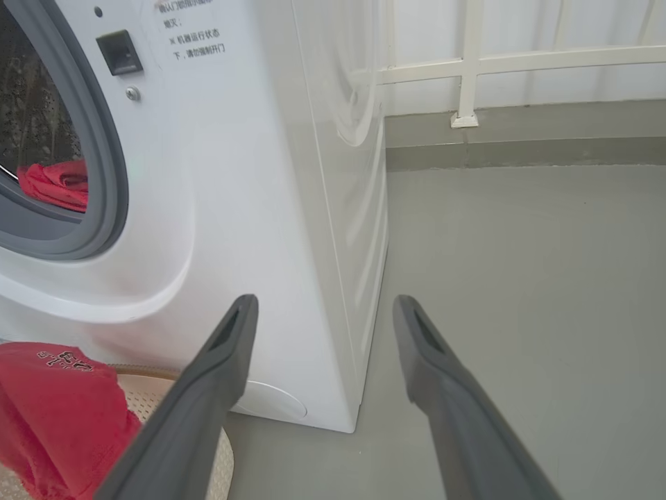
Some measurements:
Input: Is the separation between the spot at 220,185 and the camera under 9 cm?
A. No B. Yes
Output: A.
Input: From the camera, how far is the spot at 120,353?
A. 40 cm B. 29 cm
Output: A.
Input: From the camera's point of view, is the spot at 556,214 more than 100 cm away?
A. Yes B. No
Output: B.
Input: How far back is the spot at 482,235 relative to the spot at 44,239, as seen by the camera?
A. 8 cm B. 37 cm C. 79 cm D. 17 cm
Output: B.
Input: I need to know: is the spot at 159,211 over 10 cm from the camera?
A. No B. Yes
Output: B.
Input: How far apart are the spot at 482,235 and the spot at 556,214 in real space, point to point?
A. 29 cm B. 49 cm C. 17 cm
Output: C.
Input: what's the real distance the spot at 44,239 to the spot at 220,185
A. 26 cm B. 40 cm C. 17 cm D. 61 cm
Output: A.
